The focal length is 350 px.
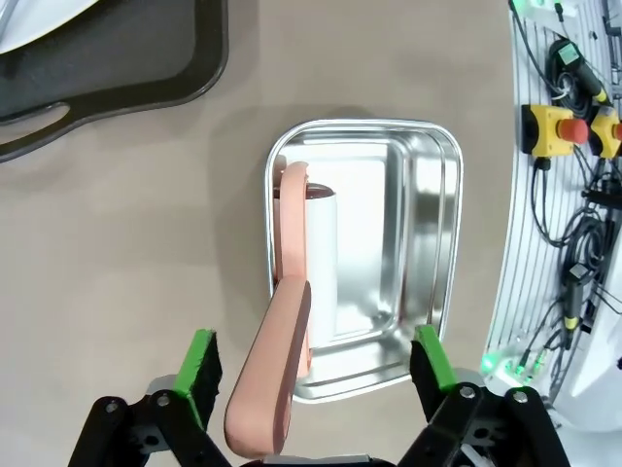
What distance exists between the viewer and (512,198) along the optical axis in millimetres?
502

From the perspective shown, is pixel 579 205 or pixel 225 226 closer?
pixel 225 226

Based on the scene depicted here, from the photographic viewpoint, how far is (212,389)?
0.126 meters

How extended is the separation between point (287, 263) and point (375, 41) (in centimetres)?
17.3

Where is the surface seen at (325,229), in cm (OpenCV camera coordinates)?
(0.9, -0.6, 20.8)

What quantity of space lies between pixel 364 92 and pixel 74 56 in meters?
0.204

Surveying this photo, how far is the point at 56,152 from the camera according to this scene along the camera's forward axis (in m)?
0.187

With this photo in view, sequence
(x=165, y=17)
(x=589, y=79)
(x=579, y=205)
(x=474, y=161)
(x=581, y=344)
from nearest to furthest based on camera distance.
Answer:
1. (x=165, y=17)
2. (x=474, y=161)
3. (x=589, y=79)
4. (x=579, y=205)
5. (x=581, y=344)

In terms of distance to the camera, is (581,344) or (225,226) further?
(581,344)

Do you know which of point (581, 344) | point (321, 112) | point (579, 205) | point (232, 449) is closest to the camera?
point (232, 449)

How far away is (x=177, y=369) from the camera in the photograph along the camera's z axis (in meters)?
0.256

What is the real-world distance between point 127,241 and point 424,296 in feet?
0.726

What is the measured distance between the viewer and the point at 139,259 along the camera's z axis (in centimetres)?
22.5

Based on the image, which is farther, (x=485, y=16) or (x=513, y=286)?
(x=513, y=286)

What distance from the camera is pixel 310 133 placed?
0.731 ft

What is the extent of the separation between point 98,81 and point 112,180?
66 millimetres

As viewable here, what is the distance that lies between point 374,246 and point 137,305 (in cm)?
18.6

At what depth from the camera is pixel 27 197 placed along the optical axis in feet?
0.615

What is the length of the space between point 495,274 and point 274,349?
285 millimetres

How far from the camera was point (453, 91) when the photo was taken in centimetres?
25.7

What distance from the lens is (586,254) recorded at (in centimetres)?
60.9

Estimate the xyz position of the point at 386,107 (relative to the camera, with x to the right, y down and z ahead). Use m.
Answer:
(0.056, -0.097, 0.246)

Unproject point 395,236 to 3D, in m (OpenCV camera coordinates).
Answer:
(0.068, -0.002, 0.276)
